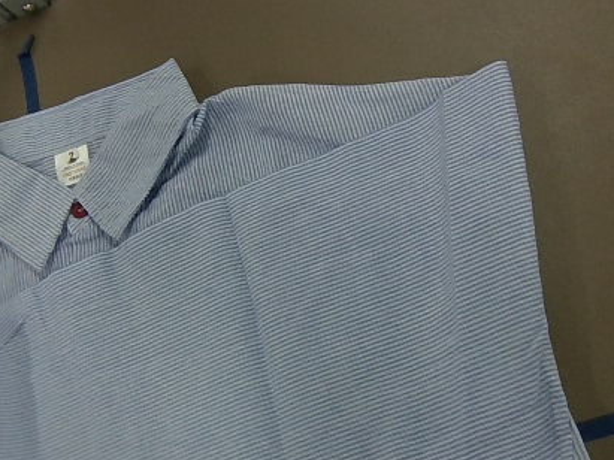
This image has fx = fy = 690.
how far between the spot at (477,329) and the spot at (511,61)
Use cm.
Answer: 15.9cm
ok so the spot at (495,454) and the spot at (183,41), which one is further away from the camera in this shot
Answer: The spot at (183,41)
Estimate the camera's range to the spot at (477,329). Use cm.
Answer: 34.9cm
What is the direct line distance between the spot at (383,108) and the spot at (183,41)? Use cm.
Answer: 15.0cm
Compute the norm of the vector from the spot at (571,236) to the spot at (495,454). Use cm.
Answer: 12.0cm
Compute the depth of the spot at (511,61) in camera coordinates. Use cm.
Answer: 39.7cm
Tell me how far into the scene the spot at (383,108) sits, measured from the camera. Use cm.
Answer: 41.4cm
